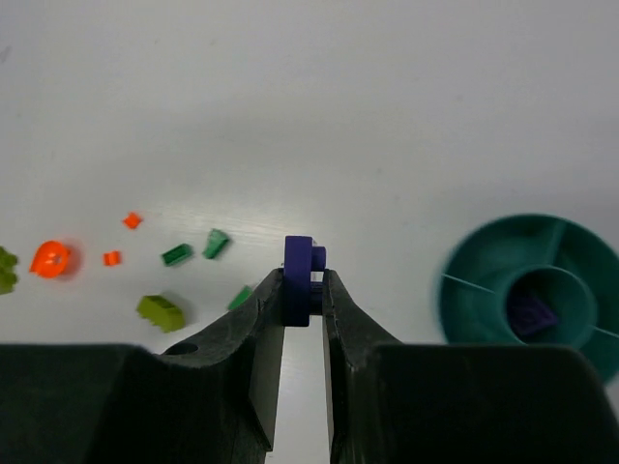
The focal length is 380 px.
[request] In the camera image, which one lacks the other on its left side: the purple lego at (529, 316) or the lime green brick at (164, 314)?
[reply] the lime green brick
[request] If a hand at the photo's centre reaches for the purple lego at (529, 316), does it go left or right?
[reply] right
